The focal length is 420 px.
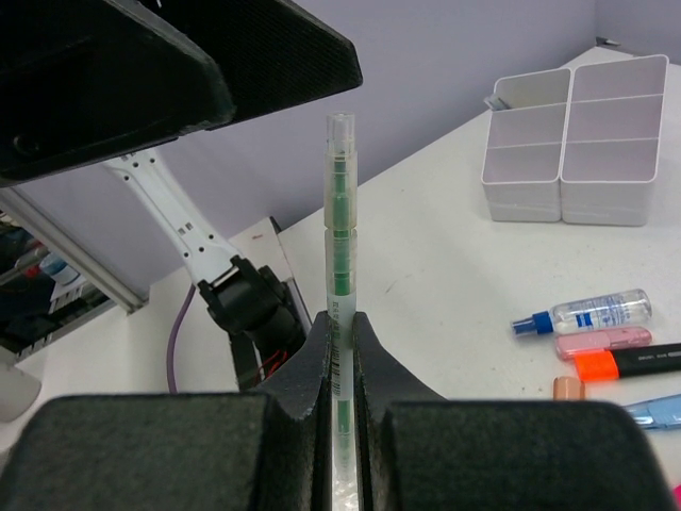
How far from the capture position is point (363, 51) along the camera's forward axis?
68.8 cm

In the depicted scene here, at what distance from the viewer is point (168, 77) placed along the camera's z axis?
3.25 inches

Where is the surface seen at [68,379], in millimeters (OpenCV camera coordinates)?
(-488, 205, 720)

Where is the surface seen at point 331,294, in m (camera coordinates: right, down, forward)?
(-0.006, 0.010, 0.133)

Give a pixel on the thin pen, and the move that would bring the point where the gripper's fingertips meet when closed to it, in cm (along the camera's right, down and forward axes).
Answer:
(338, 213), offset (-0.1, -3.2, -3.1)

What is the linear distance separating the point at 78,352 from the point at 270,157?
504mm

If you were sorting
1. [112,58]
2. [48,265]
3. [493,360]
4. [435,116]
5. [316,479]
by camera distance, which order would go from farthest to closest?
[48,265], [435,116], [493,360], [112,58], [316,479]

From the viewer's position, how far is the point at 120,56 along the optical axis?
0.085 metres

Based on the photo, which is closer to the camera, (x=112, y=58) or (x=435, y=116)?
(x=112, y=58)

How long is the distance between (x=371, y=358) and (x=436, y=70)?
766mm

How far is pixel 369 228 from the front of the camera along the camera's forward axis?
0.686 m

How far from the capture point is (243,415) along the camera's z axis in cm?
3.3

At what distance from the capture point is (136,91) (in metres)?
0.088

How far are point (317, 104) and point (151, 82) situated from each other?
2.199ft

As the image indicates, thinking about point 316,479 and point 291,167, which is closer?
point 316,479

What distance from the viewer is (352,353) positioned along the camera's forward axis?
12.4 cm

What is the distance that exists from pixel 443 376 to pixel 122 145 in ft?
1.410

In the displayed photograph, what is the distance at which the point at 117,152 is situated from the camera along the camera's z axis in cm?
9.9
